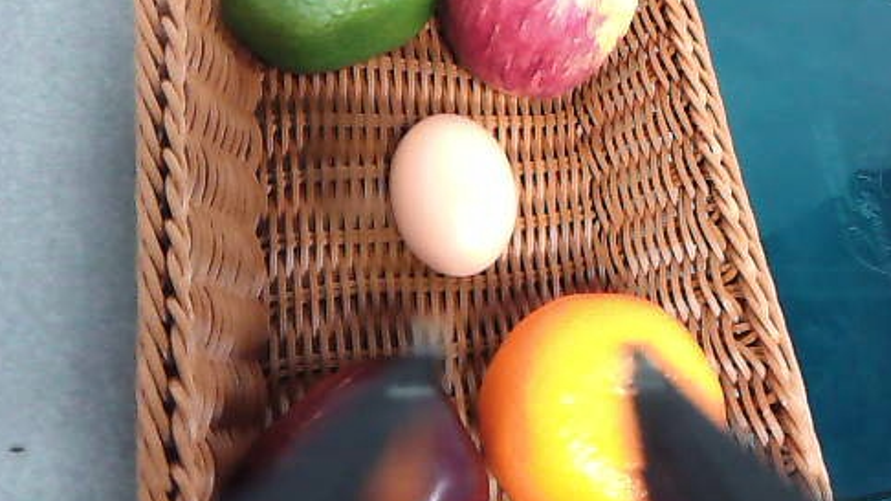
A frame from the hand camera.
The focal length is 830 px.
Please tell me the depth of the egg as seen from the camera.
Roughly 280 millimetres
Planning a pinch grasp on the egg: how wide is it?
Roughly 43 millimetres
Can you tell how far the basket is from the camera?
Roughly 285 millimetres
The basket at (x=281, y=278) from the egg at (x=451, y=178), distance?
Roughly 68 millimetres
